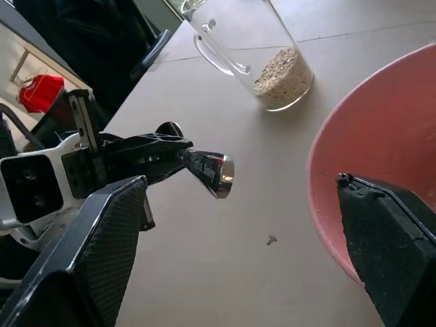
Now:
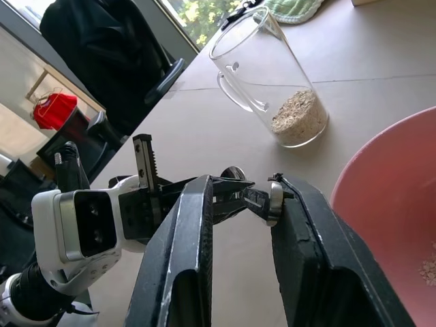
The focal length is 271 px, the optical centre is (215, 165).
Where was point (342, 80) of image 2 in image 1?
[327, 37]
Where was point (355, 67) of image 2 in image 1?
[342, 21]
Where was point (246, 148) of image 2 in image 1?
[230, 115]
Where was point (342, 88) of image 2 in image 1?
[327, 45]
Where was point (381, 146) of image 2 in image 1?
[361, 98]
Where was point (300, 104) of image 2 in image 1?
[283, 63]
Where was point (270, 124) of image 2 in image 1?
[252, 87]
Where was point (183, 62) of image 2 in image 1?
[168, 33]
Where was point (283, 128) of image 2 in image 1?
[265, 90]
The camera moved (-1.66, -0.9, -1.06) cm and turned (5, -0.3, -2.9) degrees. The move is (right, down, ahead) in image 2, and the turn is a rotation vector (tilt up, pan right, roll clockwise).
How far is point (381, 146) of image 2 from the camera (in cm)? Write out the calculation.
Match in image 1: (361, 98)
Lens distortion: small
Corrected for the turn = (361, 98) rotated by (-5, 0.3, 2.9) degrees = (363, 130)
Parallax in x = 363 - 381 = -18 px
Pixels from centre = 363 - 215 = 148 px
Depth = (focal length × move right - pixels from centre × move ahead) / parallax = (271 × (-1.66) - 148 × (-1.06)) / (-18) = (-449.86 - (-156.88)) / (-18) = -292.98 / (-18) = 16.3 cm
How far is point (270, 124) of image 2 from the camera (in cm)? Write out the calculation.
Match in image 1: (252, 87)
Lens distortion: small
Corrected for the turn = (252, 87) rotated by (-5, 0.3, 2.9) degrees = (256, 114)
Parallax in x = 256 - 270 = -14 px
Pixels from centre = 256 - 215 = 41 px
Depth = (focal length × move right - pixels from centre × move ahead) / parallax = (271 × (-1.66) - 41 × (-1.06)) / (-14) = (-449.86 - (-43.46)) / (-14) = -406.4 / (-14) = 29.0 cm
